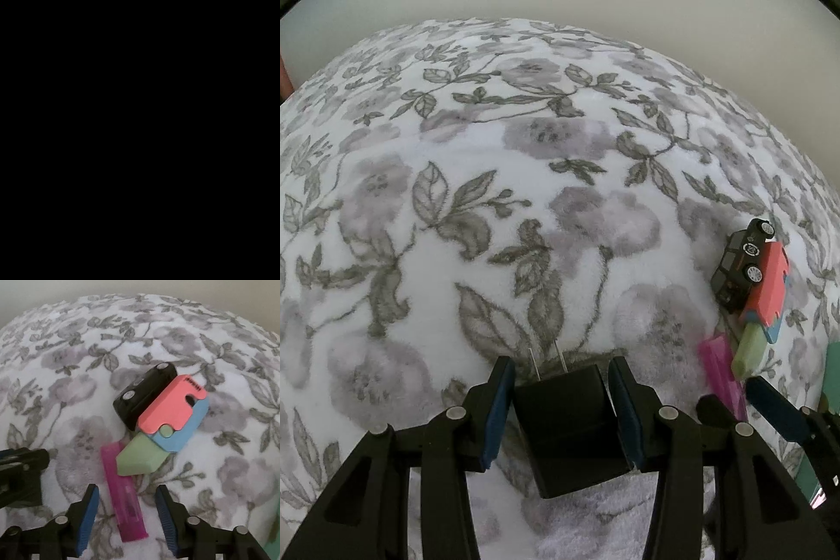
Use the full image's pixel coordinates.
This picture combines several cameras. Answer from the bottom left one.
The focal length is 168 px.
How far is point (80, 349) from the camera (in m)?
0.20
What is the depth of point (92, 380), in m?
0.18
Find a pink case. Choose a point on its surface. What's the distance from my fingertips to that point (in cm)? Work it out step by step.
Where the fingertips would meet: pixel (127, 490), depth ≈ 12.9 cm
Pink case: pixel (125, 497), depth ≈ 11.9 cm
Ahead = object depth - fingertip depth = 11.9 - 12.9 = -1.0 cm
Right of the fingertips ≈ -0.1 cm
Down from the fingertips ≈ 0.3 cm
Straight-line distance = sqrt(ahead^2 + right^2 + down^2) = sqrt((-1.0)^2 + (-0.1)^2 + 0.3^2) = 1.0 cm
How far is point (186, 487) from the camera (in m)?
0.13
